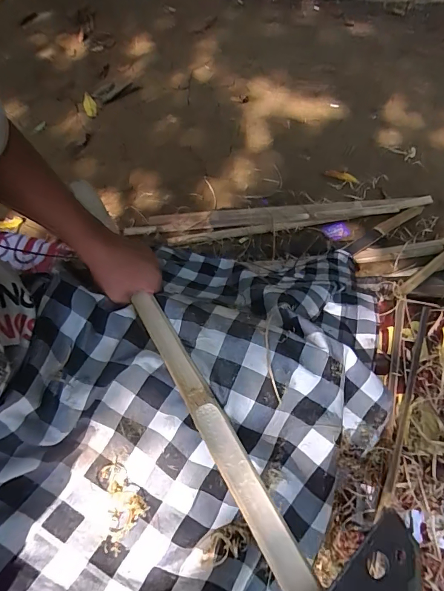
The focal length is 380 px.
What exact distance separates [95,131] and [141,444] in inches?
55.58

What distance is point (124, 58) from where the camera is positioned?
1.783 m

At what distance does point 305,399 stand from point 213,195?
0.999 meters

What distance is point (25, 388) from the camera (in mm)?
377

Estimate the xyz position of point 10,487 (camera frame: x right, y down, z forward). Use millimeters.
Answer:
(-221, 201, 400)

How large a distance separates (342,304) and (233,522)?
0.386m

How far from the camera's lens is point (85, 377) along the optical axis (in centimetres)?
42.8

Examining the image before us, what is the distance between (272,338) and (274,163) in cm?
107.0

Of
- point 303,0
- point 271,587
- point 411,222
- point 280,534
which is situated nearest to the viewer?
point 280,534

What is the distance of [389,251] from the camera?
3.869 ft

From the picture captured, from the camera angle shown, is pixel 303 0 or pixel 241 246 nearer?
pixel 241 246

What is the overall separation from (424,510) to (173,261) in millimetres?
535

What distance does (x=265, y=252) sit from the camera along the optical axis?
1205 mm

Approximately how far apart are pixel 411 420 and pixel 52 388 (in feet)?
1.651

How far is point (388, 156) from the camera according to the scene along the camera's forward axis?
136.6cm

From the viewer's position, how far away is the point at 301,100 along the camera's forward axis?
1.507 m

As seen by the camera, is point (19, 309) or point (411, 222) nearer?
point (19, 309)

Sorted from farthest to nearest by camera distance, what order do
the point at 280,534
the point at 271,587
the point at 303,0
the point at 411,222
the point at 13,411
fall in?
the point at 303,0 → the point at 411,222 → the point at 271,587 → the point at 13,411 → the point at 280,534

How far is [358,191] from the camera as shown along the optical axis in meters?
1.277

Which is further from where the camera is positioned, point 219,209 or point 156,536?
point 219,209

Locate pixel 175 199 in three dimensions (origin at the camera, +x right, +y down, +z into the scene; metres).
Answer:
(-0.161, -0.336, 1.330)

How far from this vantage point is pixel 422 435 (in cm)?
55.7

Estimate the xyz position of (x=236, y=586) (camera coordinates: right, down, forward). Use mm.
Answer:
(15, 302, 396)
